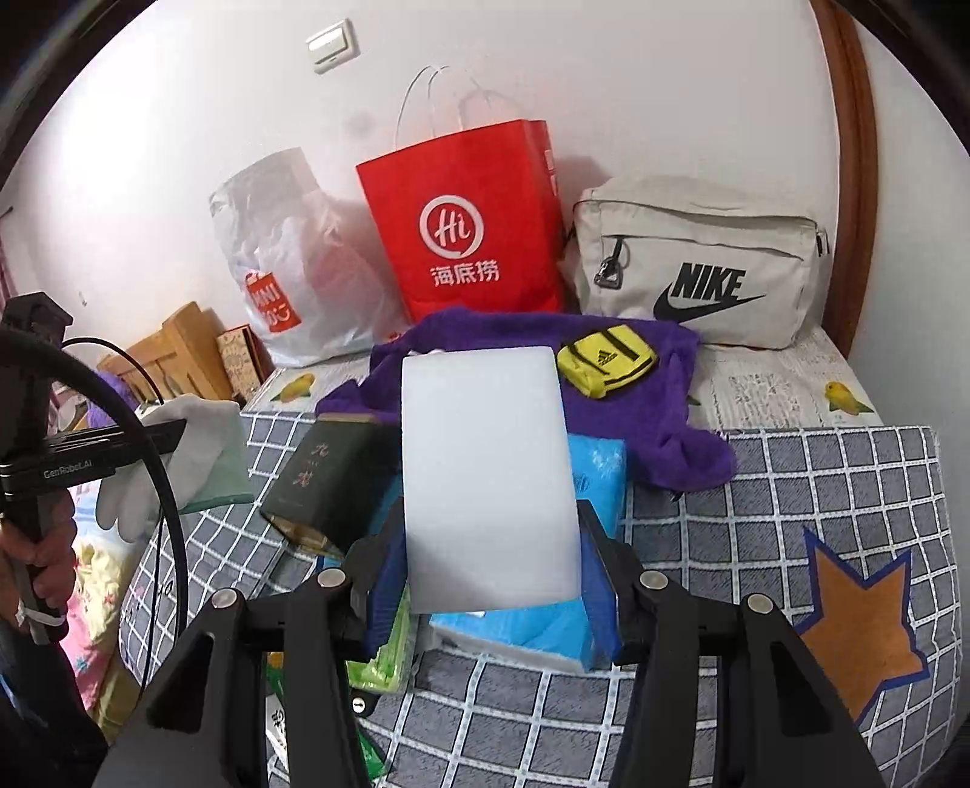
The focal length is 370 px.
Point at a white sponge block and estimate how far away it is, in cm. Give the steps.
Location: (490, 499)
Edges: (404, 485), (571, 474)
Size in the image = sqrt((571 - 404)^2 + (485 - 474)^2) = 167 px
Real size ≈ 4.5 cm
Distance = focal length * real size / size in the image = 370 * 4.5 / 167 = 10.0 cm
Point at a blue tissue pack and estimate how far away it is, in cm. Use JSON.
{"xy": [550, 636], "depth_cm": 16.3}
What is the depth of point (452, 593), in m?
0.094
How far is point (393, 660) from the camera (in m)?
0.189
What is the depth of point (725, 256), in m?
0.338
